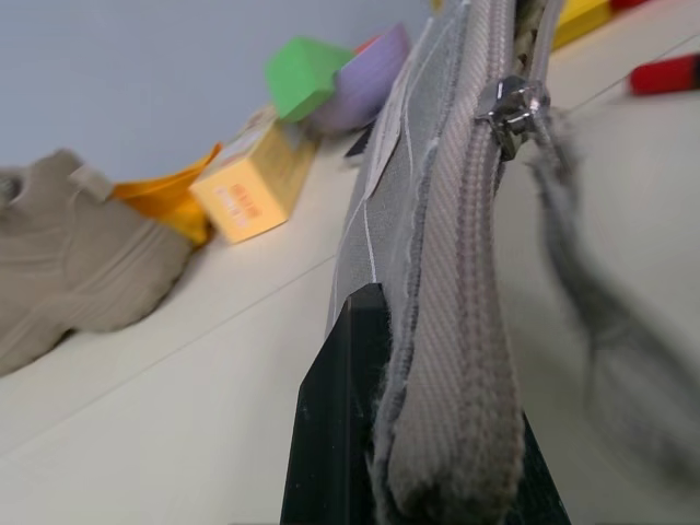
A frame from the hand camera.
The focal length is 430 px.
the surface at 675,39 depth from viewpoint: 28.4 cm
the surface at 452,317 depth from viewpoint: 5.6 cm
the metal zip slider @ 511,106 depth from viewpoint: 6.5 cm
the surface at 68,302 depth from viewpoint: 34.0 cm
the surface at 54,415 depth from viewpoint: 28.9 cm
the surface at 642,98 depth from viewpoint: 24.8 cm
